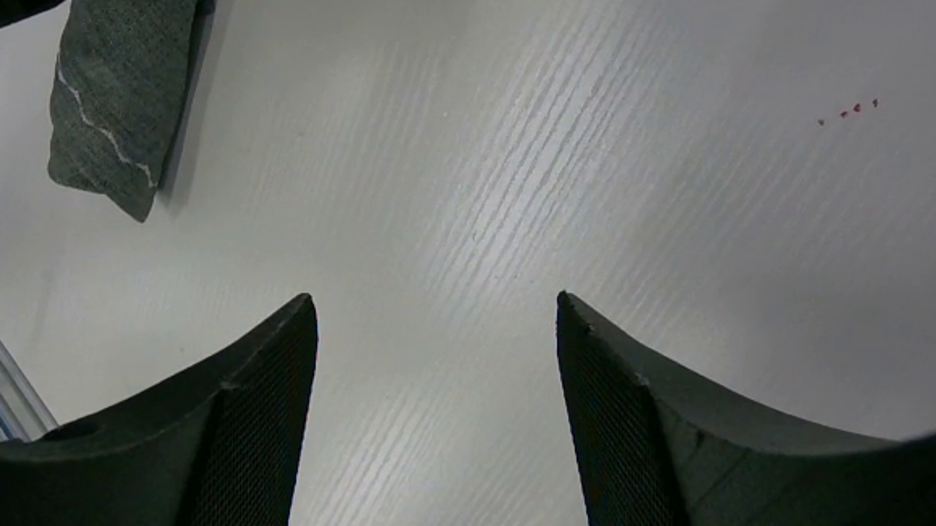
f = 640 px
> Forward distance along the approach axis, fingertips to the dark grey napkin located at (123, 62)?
Roughly 0.172 m.
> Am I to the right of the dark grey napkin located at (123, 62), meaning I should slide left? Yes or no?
yes
